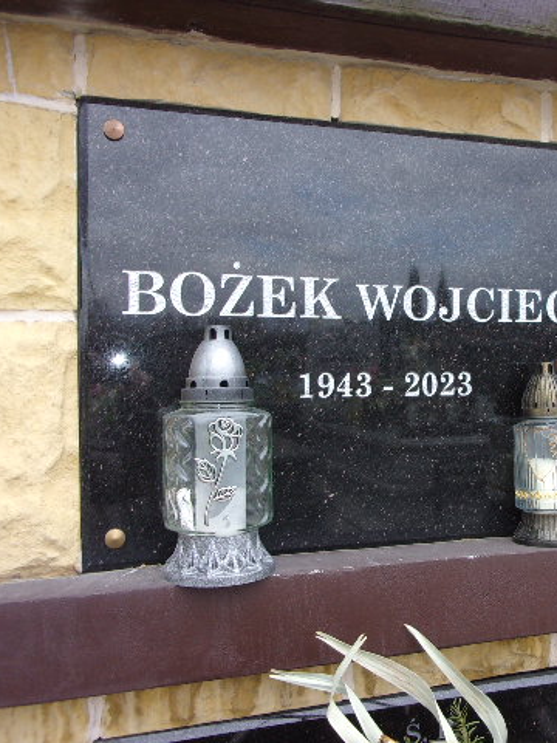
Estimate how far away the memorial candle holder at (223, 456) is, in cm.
90.6
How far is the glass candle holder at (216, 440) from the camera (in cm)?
90.6
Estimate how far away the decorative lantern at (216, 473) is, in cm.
90.6
